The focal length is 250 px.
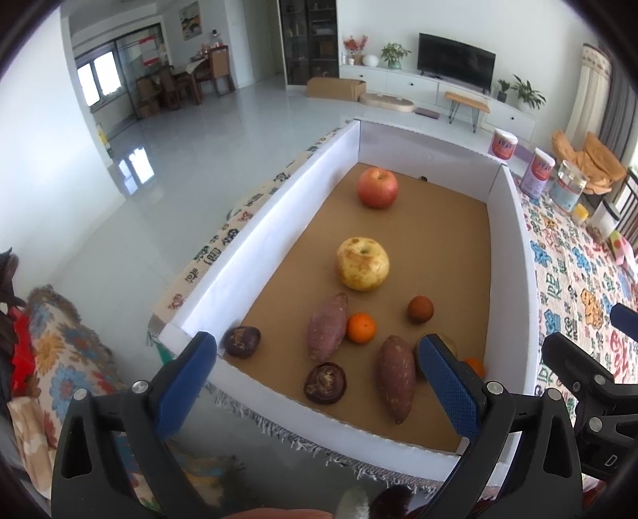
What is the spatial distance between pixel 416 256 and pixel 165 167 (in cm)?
223.2

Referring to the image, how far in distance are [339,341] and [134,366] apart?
109.0cm

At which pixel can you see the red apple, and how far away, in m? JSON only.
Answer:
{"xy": [377, 188], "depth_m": 0.364}

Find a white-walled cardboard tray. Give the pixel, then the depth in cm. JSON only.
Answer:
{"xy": [279, 224], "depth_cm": 28.8}

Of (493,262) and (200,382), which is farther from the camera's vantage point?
(493,262)

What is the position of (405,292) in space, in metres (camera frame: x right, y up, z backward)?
(0.114, -0.036, -0.299)

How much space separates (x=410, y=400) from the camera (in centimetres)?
20.0

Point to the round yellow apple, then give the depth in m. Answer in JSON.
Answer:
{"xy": [363, 270], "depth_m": 0.266}

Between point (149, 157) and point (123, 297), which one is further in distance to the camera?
point (149, 157)

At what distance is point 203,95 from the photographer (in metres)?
3.183

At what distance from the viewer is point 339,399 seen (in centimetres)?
22.2

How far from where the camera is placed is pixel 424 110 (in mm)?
2114

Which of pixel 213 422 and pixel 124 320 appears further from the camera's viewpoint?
pixel 124 320

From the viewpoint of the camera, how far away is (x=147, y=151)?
211.3cm

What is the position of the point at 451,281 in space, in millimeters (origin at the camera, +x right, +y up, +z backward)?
(188, -23, -305)

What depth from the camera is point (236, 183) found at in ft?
4.920

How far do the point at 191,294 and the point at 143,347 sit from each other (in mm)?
1023

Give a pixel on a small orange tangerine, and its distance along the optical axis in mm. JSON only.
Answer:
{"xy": [361, 328], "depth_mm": 250}

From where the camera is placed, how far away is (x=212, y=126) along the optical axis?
87.66 inches

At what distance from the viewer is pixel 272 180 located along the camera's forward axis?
467 millimetres

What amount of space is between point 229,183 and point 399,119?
1675 mm
